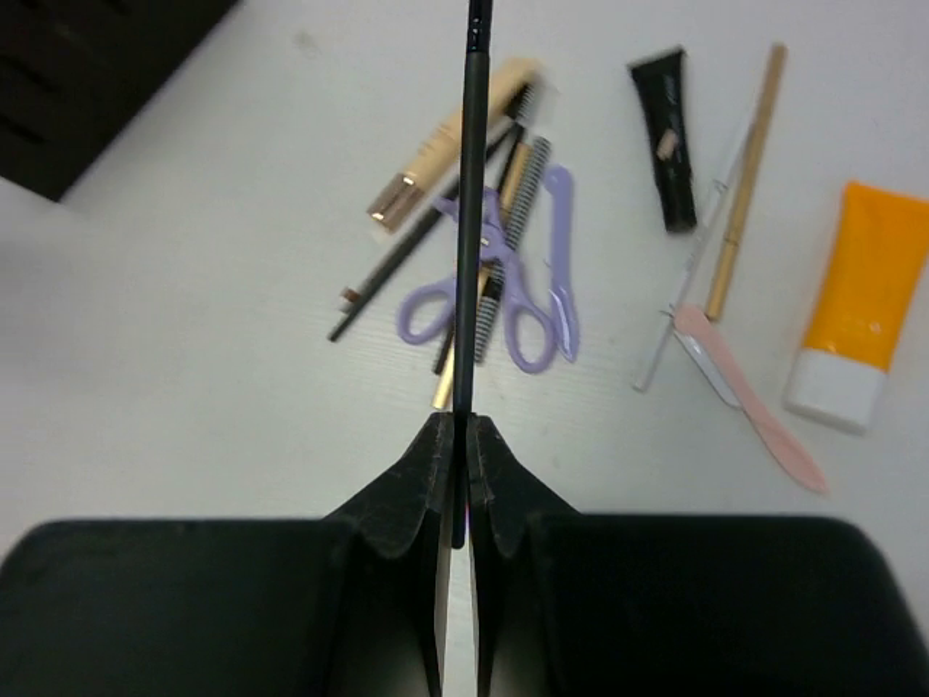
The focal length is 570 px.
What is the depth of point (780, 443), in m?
0.269
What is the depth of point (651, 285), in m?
0.299
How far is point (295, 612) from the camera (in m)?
0.031
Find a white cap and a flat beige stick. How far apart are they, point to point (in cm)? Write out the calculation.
White cap: pixel (835, 389), depth ≈ 25.7 cm
Flat beige stick: pixel (443, 144), depth ≈ 33.3 cm
Offset across the image ≈ 22.7 cm
Depth offset = 33.3 - 25.7 = 7.6 cm
Straight-line distance = sqrt(offset across the image^2 + depth offset^2) = sqrt(22.7^2 + 7.6^2) = 23.9 cm
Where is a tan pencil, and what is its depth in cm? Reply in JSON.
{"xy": [748, 180], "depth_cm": 29.8}
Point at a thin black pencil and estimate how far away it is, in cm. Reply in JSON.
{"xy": [473, 205], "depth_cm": 13.9}
